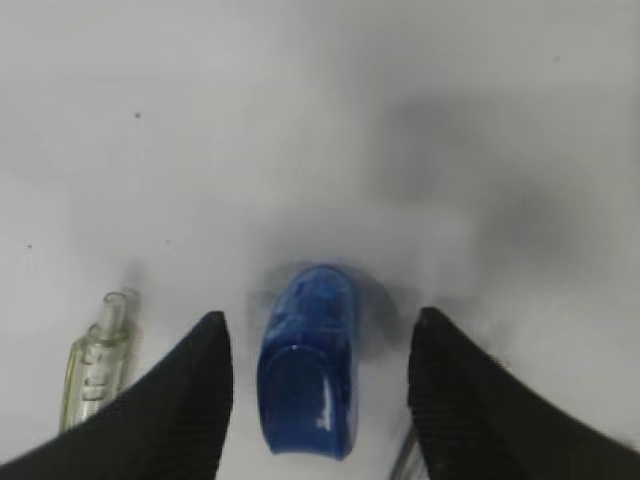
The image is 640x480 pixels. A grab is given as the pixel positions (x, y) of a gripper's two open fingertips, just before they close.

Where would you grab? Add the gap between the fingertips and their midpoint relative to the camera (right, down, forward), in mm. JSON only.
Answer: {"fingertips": [[239, 333], [404, 344]], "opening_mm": 41, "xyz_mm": [-1, 29, 121]}

